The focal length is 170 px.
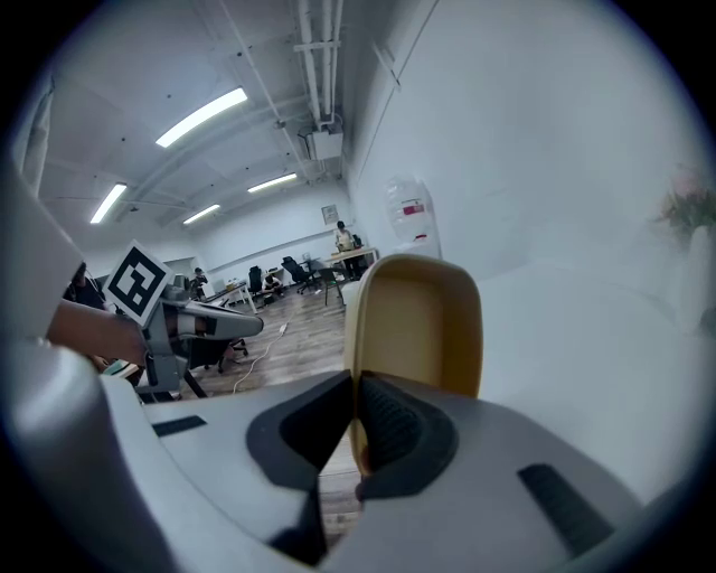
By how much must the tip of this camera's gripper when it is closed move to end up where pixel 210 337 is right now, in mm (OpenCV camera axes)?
(-172, 3, 46)

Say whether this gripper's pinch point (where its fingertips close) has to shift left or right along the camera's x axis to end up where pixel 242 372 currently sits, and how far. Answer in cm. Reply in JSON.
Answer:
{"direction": "left", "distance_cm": 134.0}

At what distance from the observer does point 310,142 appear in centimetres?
233.8

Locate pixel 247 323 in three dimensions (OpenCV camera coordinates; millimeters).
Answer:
(-150, 45, 190)

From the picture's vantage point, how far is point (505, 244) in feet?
2.029

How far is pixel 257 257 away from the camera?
189.76 inches

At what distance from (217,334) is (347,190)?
5.420m

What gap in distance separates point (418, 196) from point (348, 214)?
418.3 cm

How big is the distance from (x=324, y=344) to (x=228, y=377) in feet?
3.839

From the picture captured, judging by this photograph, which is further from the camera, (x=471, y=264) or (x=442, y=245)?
(x=442, y=245)

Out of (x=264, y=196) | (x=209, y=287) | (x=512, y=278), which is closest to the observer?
(x=512, y=278)

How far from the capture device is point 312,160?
3.330 meters

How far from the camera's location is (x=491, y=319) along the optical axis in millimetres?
321

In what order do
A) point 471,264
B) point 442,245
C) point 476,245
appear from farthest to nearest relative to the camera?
point 442,245 → point 471,264 → point 476,245

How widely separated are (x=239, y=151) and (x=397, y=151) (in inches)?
132.72

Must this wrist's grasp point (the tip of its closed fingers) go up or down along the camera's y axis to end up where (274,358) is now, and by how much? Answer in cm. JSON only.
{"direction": "down", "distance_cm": 72.0}

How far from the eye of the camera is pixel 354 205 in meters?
4.251

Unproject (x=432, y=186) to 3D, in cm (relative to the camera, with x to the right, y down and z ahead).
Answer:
(46.4, -70.5, 100.5)

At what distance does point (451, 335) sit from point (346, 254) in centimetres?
303.3

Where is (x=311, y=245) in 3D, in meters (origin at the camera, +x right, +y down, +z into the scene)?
(-1.620, -1.339, 4.953)

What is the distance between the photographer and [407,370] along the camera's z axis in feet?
0.469

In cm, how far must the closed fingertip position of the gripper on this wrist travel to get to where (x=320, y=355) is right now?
165.9

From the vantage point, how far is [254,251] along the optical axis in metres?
4.729

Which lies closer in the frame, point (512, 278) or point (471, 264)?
point (512, 278)

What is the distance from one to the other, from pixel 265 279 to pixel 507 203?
16.061 ft

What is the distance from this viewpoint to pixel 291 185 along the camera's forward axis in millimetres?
4235

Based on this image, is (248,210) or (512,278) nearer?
(512,278)
